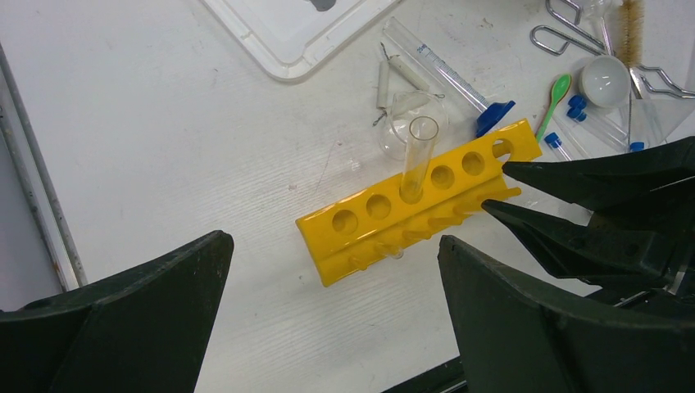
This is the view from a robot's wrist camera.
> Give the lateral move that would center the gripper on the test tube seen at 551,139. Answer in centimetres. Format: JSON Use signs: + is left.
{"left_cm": -24.8}
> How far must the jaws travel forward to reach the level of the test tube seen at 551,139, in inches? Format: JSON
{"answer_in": 9.6}
